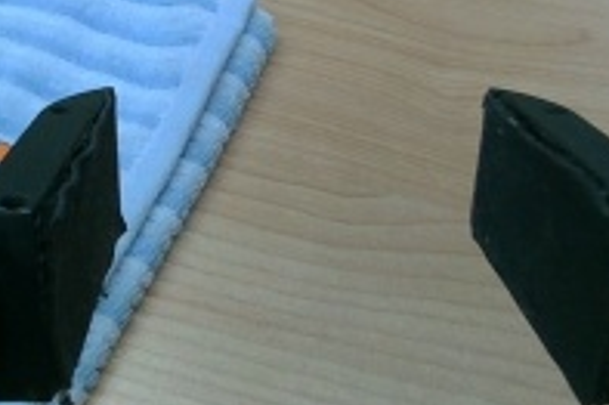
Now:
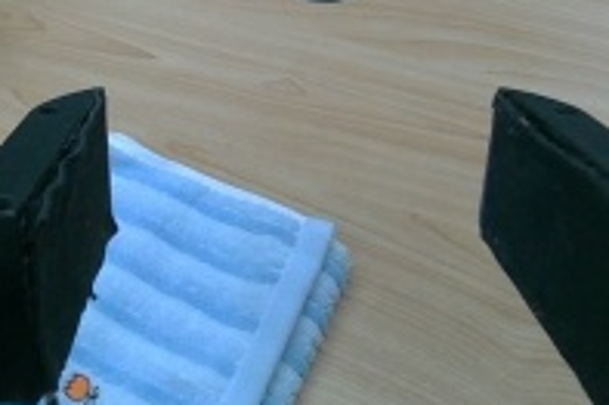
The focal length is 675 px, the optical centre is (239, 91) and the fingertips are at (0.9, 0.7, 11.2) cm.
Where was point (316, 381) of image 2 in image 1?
[245, 134]
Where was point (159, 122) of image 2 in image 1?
out of view
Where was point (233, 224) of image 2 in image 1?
[154, 3]
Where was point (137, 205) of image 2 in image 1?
out of view
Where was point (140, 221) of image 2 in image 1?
[58, 8]
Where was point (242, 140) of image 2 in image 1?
out of view
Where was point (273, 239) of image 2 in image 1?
[194, 6]
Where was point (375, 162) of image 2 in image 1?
out of view
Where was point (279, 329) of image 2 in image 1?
[201, 80]
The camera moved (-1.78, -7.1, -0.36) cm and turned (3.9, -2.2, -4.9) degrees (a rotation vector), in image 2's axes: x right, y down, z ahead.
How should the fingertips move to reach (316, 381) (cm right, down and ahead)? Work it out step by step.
Match in image 1: (245, 134)
Lens distortion: small
Corrected for the turn = (245, 134) rotated by (-3.9, 2.2, 4.9) degrees = (265, 182)
Disparity in y = 182 - 381 = -199 px
Pixels from centre = 182 - 91 = 91 px
Depth = (focal length * move down - pixels from centre * move ahead) / disparity = (675 * (-7.1) - 91 * (-0.36)) / (-199) = (-4792.5 - (-32.76)) / (-199) = -4759.74 / (-199) = 23.9 cm
Right of the camera = (x - centre x) * depth / focal length = (316 - 239) * 23.9 / 675 = 2.7 cm
Down from the camera = (y - centre y) * depth / focal length = (381 - 91) * 23.9 / 675 = 10.3 cm
From the fingertips = (right, down, depth) - fingertips = (2.7, 10.3, 23.9) - (0.9, 0.7, 11.2) = (1.8, 9.6, 12.7) cm
Between the fingers? no
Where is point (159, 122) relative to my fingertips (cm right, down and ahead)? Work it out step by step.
Match in image 1: out of view, so can't triangulate
Estimated depth ~ 32.8 cm
Right of the camera = (x - centre x) * depth / focal length = (159 - 239) * 32.8 / 675 = -3.9 cm
Down from the camera = (y - centre y) * depth / focal length = (122 - 91) * 32.8 / 675 = 1.5 cm
From the fingertips = (right, down, depth) - fingertips = (-3.9, 1.5, 32.8) - (0.9, 0.7, 11.2) = (-4.8, 0.8, 21.6) cm
Between the fingers? no
